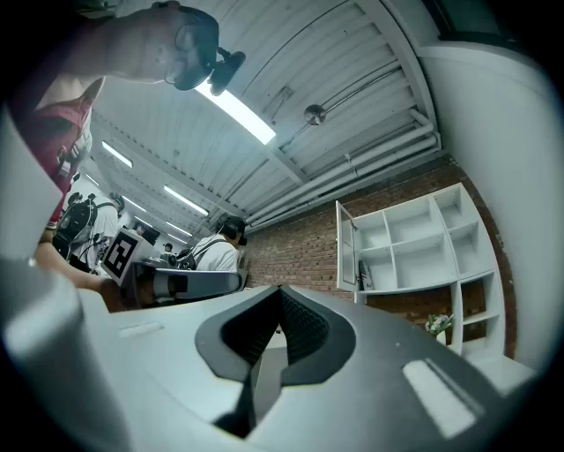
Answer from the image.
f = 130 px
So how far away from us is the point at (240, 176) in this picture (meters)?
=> 2.241 meters
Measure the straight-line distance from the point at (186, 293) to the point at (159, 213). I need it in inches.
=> 219.9 inches
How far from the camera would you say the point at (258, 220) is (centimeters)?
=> 271.2 centimeters
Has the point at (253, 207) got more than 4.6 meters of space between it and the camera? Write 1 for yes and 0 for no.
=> 0
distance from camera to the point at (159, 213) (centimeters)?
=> 373.1 centimeters
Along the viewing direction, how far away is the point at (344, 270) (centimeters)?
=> 77.1 centimeters
